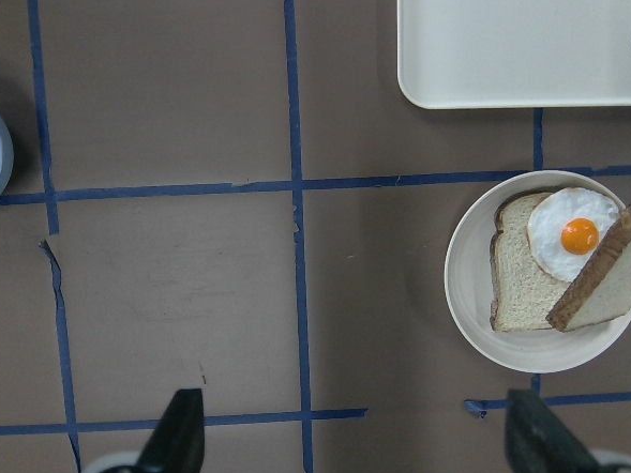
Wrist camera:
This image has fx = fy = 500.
1. If the next step is grabbing the bread at (x=525, y=291), which way, left or right in the camera image, should the gripper head?
right
2. Cutting the print down the middle and keeping only the right piece, would you still have most of the bread at (x=525, y=291)?
yes
